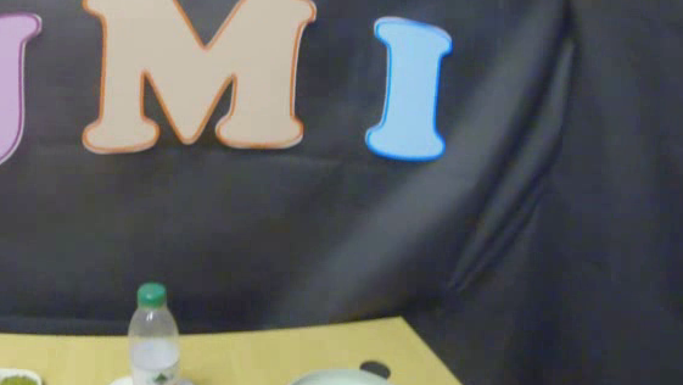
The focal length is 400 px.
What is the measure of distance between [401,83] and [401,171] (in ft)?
0.62

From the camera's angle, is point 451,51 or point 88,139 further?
point 451,51

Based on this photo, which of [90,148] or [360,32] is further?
[360,32]

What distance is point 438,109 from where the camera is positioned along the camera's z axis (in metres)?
0.76

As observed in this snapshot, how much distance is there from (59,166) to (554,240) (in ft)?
3.30

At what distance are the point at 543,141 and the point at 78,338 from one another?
3.411 ft

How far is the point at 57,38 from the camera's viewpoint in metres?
0.46

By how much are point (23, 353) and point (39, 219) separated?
0.26 meters

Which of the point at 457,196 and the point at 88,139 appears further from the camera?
the point at 457,196

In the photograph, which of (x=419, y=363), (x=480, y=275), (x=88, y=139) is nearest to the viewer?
(x=88, y=139)

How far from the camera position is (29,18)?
0.42m

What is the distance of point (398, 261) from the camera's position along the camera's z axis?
2.588 feet

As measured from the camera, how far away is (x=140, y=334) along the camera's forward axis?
0.35 metres

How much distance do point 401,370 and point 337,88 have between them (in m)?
0.56

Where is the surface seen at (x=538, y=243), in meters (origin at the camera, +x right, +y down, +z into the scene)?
(0.483, 0.112, 0.877)

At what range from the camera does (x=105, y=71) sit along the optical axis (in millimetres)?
506

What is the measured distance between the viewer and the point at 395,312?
82.6 cm

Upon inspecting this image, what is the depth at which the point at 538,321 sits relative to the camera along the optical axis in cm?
82.2

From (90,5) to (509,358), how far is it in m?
1.20

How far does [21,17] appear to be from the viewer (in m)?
0.41

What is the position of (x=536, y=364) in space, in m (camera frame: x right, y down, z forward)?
(0.495, 0.424, 0.790)

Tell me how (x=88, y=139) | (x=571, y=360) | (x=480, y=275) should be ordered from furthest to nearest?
(x=480, y=275)
(x=571, y=360)
(x=88, y=139)

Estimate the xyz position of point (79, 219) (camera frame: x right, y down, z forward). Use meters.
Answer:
(-0.415, 0.037, 0.540)
